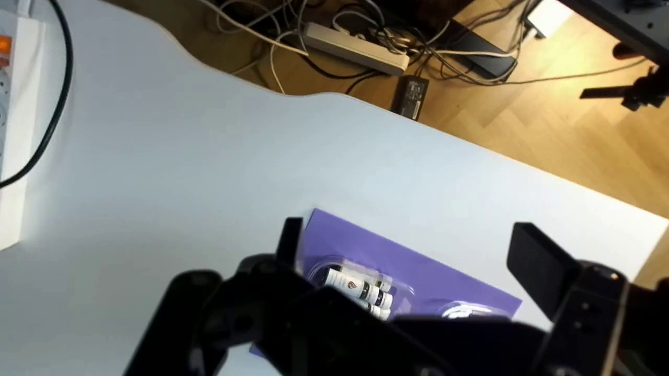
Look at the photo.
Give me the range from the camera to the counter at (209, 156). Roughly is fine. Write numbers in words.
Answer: Five hundred twenty-five millimetres
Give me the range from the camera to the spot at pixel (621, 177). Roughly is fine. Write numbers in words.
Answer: One thousand two hundred fifty-one millimetres
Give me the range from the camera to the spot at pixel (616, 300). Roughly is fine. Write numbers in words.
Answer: Ninety-seven millimetres
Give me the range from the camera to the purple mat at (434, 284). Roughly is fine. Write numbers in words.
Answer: Five hundred fifty millimetres
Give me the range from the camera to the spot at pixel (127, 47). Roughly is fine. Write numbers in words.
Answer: Four hundred ninety-six millimetres
